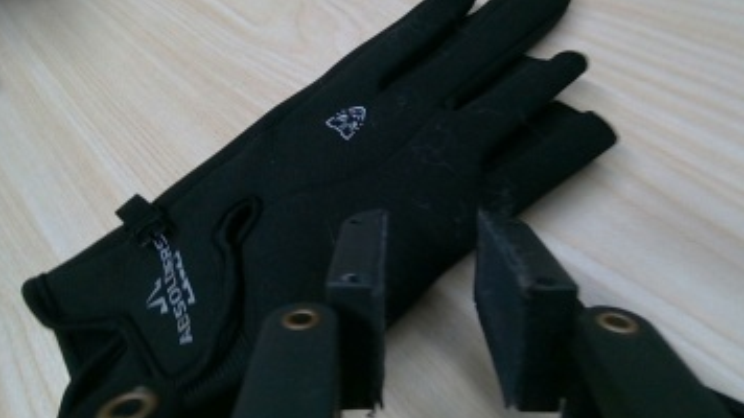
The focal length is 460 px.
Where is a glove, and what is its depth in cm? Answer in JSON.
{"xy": [427, 134], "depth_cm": 15.4}
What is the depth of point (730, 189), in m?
0.134
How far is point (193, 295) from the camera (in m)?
0.133
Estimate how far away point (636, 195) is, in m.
0.139
